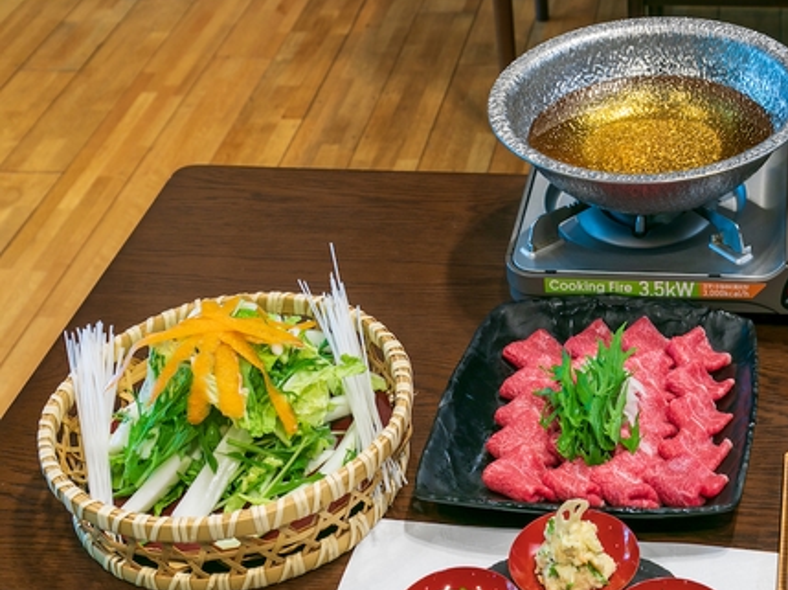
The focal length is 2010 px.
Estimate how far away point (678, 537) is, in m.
1.568
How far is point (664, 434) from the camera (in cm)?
163.0
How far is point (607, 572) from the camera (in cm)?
149.8
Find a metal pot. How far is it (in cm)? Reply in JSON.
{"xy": [634, 61], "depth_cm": 184.3}
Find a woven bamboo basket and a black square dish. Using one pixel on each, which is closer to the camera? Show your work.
Woven bamboo basket: at (248, 528), depth ≈ 148.5 cm
Black square dish: at (566, 320), depth ≈ 175.5 cm
Comparison: 148.5 < 175.5
Answer: woven bamboo basket
